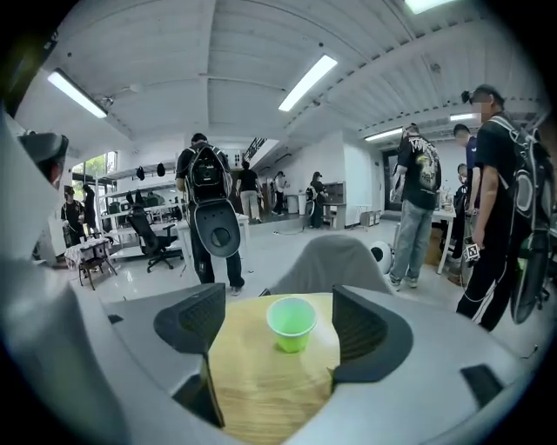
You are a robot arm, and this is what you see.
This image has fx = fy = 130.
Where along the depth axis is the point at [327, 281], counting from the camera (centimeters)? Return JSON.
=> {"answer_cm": 54.4}
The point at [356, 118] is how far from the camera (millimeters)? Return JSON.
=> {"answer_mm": 2518}
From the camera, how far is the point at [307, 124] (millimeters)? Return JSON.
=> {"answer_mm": 3001}
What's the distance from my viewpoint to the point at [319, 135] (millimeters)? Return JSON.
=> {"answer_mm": 3593}
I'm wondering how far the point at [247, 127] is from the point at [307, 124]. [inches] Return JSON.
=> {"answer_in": 62.4}
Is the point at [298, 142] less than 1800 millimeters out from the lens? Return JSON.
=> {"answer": false}
